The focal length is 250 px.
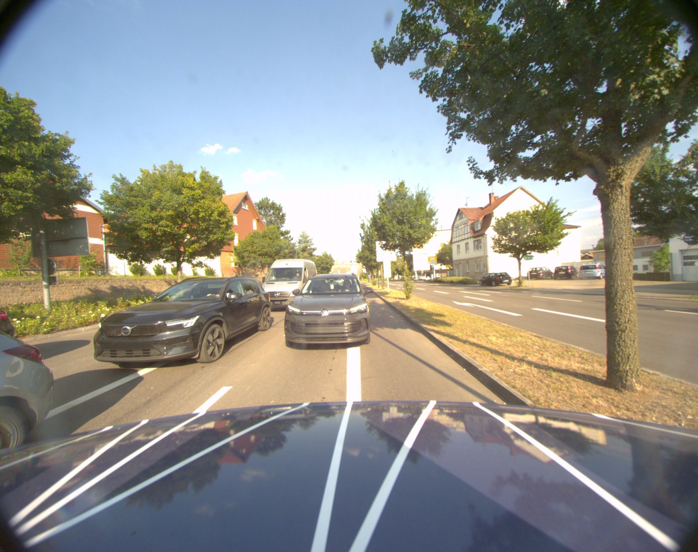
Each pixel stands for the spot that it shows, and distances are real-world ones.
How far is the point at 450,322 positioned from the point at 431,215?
7330 millimetres

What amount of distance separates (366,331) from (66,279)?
77.3 ft

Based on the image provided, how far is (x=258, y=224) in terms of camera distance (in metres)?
39.4

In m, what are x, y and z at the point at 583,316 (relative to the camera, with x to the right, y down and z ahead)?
(8.18, 1.32, 8.62)

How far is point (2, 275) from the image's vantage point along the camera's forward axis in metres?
15.7

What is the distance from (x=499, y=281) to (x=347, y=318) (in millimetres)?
25633

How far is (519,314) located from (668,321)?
12.3 ft

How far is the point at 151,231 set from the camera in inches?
527

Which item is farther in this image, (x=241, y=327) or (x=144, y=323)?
(x=241, y=327)

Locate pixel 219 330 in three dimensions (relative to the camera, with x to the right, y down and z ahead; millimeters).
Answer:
(-2613, 1024, 4885)

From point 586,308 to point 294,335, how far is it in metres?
12.2

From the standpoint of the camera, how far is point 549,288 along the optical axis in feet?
65.5

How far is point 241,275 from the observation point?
1342 inches

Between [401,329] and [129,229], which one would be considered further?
[129,229]

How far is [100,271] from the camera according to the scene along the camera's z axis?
20507 millimetres

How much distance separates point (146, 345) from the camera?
12.4ft

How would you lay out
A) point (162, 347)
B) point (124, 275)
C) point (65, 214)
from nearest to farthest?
point (162, 347), point (65, 214), point (124, 275)

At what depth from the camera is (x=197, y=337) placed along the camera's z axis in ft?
13.5

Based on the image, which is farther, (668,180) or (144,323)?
(668,180)

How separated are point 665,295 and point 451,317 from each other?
46.8 ft

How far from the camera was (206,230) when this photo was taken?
1491 centimetres

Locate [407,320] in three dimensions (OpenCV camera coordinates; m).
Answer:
(1.92, 1.40, 8.21)

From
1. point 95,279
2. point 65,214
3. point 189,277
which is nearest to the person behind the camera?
point 65,214
